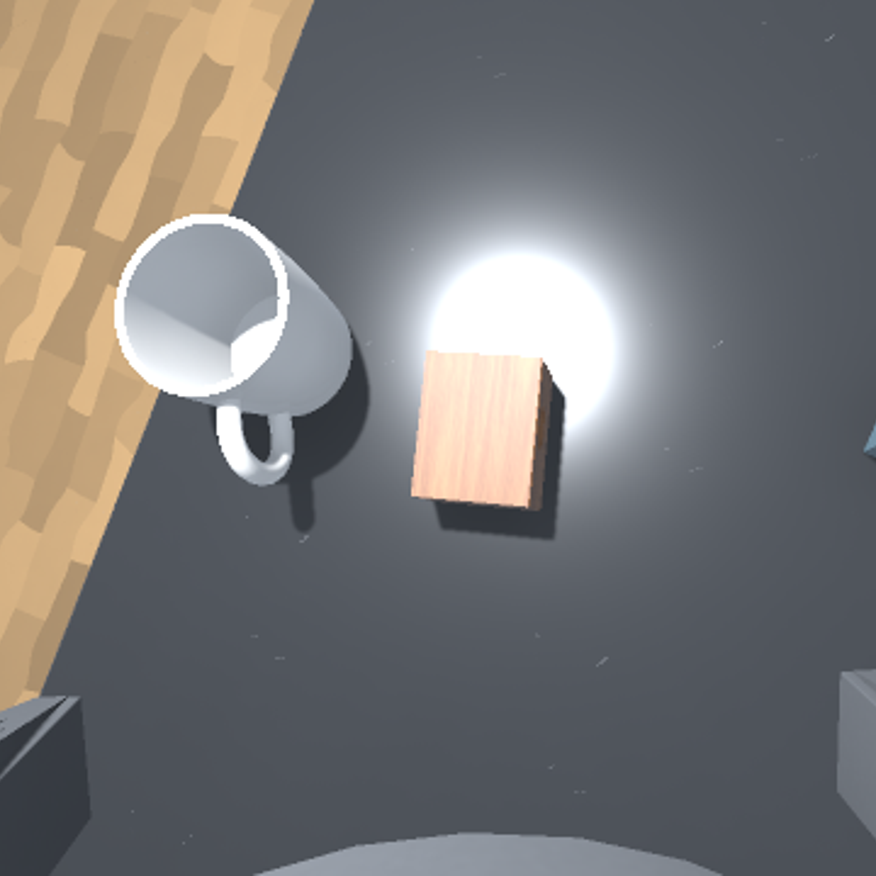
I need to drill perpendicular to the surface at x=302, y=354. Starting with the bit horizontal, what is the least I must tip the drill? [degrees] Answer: 2 deg
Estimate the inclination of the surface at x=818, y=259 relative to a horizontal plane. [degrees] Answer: 0 deg
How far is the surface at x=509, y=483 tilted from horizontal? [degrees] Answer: 0 deg
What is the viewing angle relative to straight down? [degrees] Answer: 15 deg
